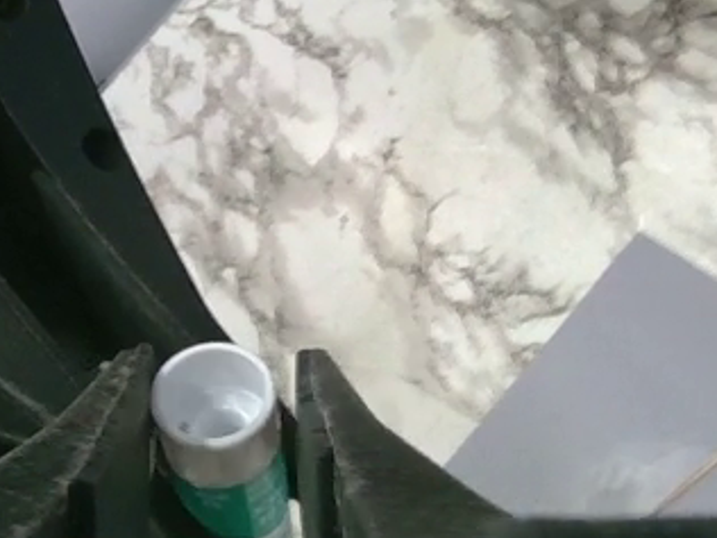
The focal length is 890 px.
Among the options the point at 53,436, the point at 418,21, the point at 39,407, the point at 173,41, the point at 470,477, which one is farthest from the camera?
the point at 173,41

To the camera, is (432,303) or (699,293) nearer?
(699,293)

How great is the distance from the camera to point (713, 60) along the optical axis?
0.435 m

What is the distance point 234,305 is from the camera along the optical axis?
54.4cm

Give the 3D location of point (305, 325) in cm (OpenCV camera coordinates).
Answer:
(-3.1, 3.2, 51.2)

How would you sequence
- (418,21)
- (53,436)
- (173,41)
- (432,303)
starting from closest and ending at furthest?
1. (53,436)
2. (432,303)
3. (418,21)
4. (173,41)

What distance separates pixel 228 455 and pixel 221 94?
0.509 meters

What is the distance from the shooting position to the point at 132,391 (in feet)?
0.392

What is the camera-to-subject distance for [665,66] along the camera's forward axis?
448mm

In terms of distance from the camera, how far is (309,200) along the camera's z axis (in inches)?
21.23

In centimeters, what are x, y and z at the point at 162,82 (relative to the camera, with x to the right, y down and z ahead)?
(-14.6, -13.8, 64.9)

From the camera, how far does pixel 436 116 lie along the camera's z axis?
20.04 inches

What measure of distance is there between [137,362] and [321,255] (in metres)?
0.390

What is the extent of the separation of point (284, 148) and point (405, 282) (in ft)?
0.440

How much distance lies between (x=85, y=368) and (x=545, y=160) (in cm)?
35.0

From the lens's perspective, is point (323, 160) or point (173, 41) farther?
point (173, 41)

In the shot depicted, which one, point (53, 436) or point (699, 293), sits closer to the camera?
point (53, 436)

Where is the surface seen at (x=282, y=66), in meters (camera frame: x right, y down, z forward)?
(-0.051, -0.134, 0.587)

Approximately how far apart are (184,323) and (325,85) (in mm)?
420

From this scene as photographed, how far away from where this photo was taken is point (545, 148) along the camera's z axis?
0.467m

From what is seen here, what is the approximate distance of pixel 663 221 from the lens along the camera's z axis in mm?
424

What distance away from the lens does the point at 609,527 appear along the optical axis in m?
0.036

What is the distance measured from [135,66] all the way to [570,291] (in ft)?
1.310
